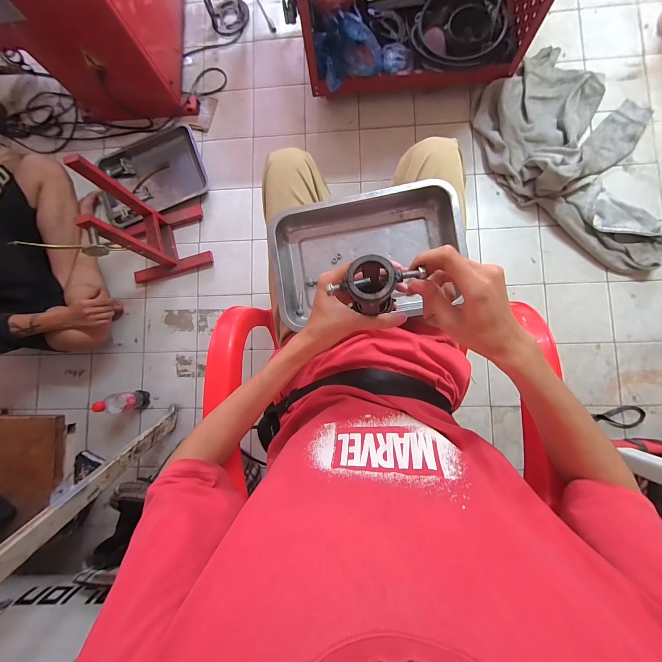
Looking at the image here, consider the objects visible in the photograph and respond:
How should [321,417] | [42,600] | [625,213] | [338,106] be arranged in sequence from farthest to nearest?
[338,106] > [625,213] > [42,600] > [321,417]

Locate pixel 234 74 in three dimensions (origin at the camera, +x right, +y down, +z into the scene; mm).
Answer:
(-417, -1107, 1275)

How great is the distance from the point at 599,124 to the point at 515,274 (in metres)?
0.653

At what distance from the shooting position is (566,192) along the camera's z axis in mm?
1018

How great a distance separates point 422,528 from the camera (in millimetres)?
260

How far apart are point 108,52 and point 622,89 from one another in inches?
75.62

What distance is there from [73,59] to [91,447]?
1.450 metres

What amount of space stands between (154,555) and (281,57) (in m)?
1.665

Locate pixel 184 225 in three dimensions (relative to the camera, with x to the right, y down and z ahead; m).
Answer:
(-0.580, -0.417, 1.167)

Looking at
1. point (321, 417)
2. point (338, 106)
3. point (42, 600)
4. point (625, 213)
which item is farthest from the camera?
point (338, 106)

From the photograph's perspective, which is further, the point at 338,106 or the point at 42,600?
the point at 338,106

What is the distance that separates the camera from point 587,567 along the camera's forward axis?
24.4 centimetres

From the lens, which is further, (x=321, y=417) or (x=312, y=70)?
(x=312, y=70)

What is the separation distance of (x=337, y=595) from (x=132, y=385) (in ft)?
4.006

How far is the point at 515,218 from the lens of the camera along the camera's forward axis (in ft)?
3.518

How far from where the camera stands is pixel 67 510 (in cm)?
68.2

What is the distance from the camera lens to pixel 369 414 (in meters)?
0.401

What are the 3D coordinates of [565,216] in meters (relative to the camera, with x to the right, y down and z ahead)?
(0.810, -0.396, 1.023)

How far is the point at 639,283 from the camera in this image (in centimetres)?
103.2

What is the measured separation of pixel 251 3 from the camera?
1317 millimetres

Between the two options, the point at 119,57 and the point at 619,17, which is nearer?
the point at 119,57

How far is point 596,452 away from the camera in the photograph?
33.3 cm

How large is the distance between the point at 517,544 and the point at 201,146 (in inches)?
58.77
